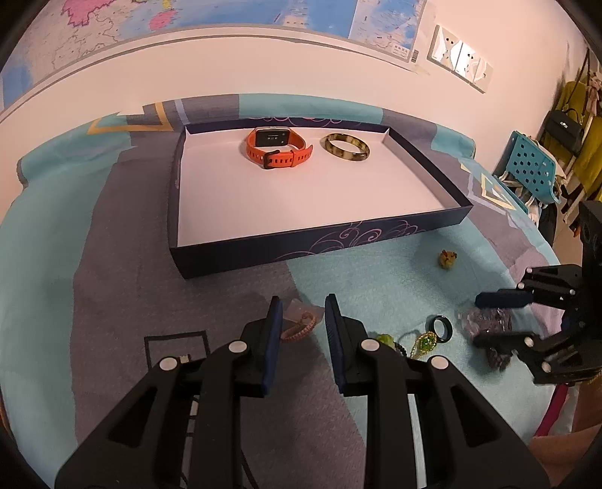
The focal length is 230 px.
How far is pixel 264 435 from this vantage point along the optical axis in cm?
8.7

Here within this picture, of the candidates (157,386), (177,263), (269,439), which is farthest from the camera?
(177,263)

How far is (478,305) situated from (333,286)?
14.1 cm

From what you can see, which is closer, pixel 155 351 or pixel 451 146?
pixel 155 351

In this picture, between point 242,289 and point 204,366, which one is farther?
point 242,289

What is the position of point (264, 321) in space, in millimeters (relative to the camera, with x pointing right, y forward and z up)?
(-17, 99, -35)

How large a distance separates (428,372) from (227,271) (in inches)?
5.11

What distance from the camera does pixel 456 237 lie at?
218 mm

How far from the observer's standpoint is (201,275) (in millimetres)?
140

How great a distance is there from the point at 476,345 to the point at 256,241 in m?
0.188

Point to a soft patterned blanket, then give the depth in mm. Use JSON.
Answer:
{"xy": [112, 263], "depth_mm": 128}

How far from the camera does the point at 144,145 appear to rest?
23.1 cm

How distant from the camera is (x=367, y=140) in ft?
1.045

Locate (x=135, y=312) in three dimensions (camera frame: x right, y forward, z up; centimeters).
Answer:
(-10.5, 11.3, -4.4)

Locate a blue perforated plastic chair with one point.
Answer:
(531,165)

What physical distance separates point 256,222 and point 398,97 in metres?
0.390

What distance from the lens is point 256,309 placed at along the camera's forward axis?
0.445ft

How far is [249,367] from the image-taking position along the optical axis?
0.073 metres

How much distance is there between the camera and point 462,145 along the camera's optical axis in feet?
1.538
